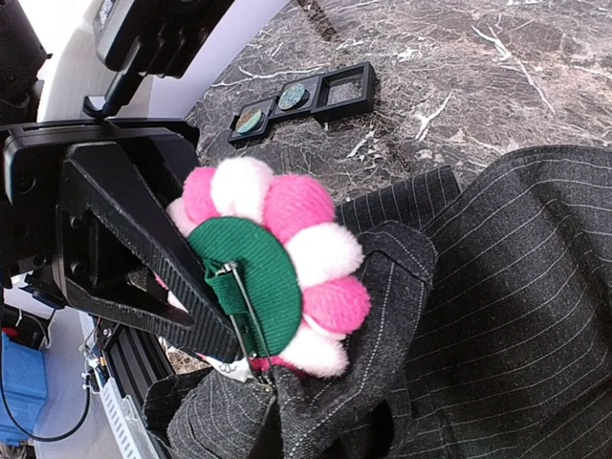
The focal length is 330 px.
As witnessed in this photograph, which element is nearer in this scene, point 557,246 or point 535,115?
point 557,246

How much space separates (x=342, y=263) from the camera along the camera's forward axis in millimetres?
76

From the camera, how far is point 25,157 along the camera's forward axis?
0.077 meters

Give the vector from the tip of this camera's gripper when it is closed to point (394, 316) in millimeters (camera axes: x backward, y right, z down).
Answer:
(-2, 29, -25)

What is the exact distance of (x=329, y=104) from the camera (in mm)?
346

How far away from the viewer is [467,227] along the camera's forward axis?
0.144m

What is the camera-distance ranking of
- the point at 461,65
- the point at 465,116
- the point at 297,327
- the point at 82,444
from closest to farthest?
1. the point at 297,327
2. the point at 465,116
3. the point at 461,65
4. the point at 82,444

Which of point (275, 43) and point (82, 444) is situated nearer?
point (82, 444)

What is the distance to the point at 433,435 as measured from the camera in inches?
5.91

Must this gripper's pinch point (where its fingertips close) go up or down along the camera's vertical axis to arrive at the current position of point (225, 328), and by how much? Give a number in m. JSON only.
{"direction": "up", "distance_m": 0.025}

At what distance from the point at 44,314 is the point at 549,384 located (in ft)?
2.848

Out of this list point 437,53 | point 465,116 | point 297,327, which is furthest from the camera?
point 437,53

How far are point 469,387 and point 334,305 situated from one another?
126mm

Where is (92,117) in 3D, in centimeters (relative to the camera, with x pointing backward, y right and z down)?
(-11.1, -8.4, -4.6)

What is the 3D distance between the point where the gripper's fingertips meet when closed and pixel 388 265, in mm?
51

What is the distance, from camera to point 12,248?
89 millimetres

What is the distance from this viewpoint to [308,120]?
1.251 ft

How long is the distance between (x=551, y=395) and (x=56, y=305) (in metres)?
0.537

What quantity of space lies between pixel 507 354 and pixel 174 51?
7.34 inches

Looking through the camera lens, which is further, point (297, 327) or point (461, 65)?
point (461, 65)

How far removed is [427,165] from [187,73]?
20.27 inches

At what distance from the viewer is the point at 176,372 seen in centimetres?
32.7

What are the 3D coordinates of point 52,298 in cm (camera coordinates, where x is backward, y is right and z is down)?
(-36.0, -34.0, 9.6)

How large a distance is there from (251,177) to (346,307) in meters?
0.040

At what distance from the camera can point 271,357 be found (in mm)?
86

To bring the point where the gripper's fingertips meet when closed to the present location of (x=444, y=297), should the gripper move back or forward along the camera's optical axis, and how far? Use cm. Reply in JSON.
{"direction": "forward", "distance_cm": 6.7}

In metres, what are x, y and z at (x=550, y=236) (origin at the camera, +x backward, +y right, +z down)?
(-0.118, 0.115, 0.003)
